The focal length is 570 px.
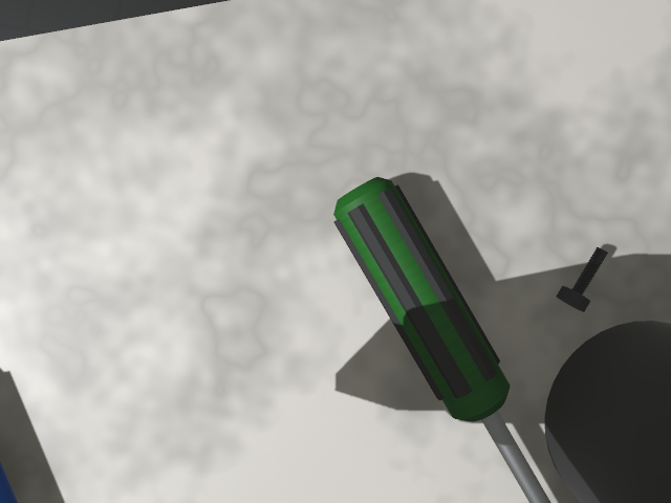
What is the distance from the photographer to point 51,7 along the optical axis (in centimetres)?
18.4

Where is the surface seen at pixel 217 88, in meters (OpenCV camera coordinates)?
(-0.037, -0.051, 0.183)

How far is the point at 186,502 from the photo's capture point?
0.615 feet

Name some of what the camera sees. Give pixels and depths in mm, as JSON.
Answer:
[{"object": "screwdriver", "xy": [430, 313], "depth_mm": 162}, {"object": "bolt", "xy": [582, 283], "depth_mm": 174}]

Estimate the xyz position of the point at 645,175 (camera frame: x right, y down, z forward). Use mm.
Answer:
(99, -24, 178)

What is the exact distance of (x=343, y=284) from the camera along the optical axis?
18.3cm

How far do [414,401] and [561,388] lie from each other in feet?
0.150

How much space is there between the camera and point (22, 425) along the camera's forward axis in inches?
7.43

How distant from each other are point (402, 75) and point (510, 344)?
3.63 inches

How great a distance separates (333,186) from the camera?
0.598 ft

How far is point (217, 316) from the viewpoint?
18.5 centimetres

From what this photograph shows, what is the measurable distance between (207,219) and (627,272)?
0.445 feet

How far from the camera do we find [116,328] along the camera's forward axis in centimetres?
18.7

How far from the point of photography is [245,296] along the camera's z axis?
0.605 ft

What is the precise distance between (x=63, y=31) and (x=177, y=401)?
0.121 metres
